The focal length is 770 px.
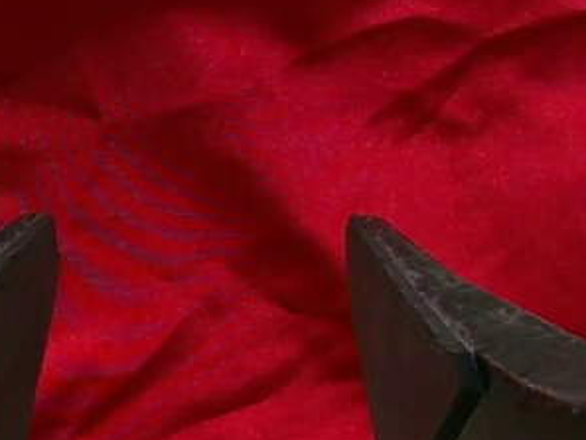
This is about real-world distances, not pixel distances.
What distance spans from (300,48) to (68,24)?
0.214 ft

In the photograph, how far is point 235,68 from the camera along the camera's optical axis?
0.704ft

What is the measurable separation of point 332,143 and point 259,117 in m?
0.025

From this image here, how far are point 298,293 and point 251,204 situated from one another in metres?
0.035

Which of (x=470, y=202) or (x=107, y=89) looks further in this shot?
(x=470, y=202)

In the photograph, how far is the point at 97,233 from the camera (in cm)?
22.2

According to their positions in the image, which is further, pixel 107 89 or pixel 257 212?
pixel 257 212

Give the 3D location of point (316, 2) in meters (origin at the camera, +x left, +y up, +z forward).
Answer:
(-0.006, 0.060, 0.209)

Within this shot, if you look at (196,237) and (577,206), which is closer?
(196,237)

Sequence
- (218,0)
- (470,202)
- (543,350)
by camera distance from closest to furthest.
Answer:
1. (543,350)
2. (218,0)
3. (470,202)

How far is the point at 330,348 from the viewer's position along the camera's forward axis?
0.261 m

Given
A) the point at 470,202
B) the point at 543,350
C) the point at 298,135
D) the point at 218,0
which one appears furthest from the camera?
the point at 470,202

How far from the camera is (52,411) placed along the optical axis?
0.784 feet

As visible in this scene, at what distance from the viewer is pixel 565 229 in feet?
0.891

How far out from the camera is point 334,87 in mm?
226

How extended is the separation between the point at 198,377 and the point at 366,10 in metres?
0.126

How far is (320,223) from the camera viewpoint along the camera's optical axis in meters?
0.243

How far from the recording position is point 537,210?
26.6 cm

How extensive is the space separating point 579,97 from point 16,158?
0.580ft

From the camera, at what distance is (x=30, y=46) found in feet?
0.634

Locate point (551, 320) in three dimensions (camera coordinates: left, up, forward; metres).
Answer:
(-0.090, -0.035, 0.284)

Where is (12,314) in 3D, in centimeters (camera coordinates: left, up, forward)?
(4.5, -1.5, 12.1)
